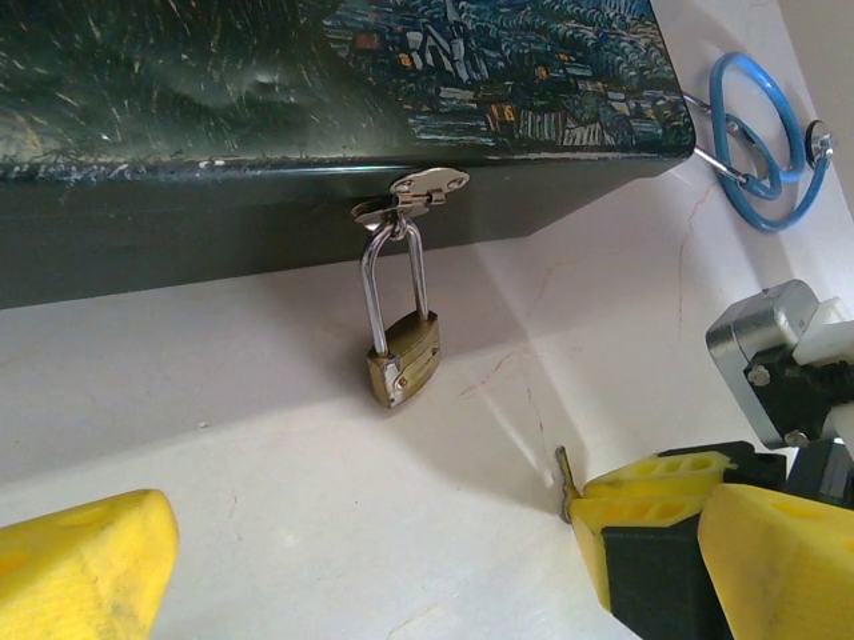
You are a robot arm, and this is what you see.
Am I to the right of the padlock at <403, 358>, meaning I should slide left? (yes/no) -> yes
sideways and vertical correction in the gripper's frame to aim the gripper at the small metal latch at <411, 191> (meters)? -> 0.006 m left, 0.044 m up
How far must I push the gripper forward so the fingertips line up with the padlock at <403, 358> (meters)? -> ~0.085 m
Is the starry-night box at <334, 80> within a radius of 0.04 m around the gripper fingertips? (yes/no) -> no
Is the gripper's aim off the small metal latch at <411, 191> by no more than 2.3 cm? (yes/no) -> no
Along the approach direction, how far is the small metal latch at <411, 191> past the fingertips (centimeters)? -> ~6.3 cm
